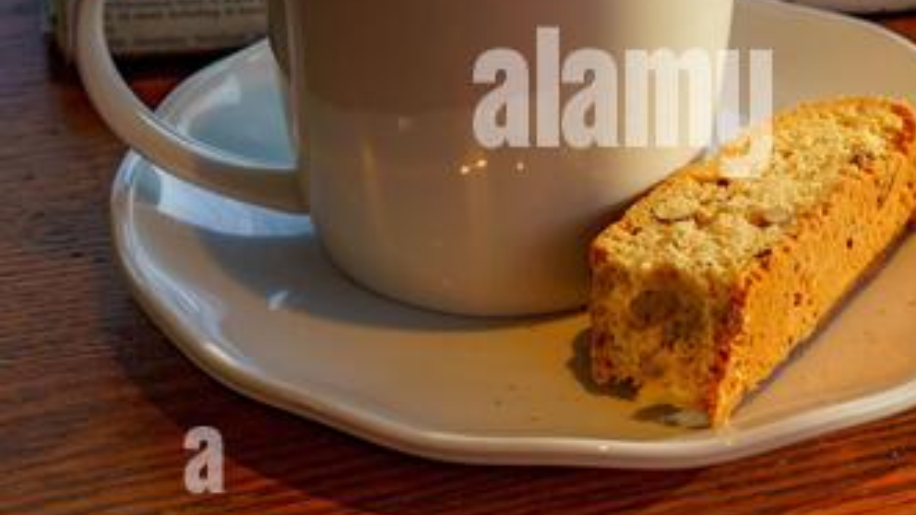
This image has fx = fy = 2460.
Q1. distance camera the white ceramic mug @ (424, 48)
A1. Approx. 40.8 centimeters.

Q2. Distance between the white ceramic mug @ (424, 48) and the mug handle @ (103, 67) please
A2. Approx. 7.2 centimeters.

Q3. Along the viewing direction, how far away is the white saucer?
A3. Approx. 41.8 centimeters.

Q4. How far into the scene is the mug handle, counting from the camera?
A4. Approx. 44.6 centimeters.

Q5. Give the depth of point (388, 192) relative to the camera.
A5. Approx. 42.6 centimeters.

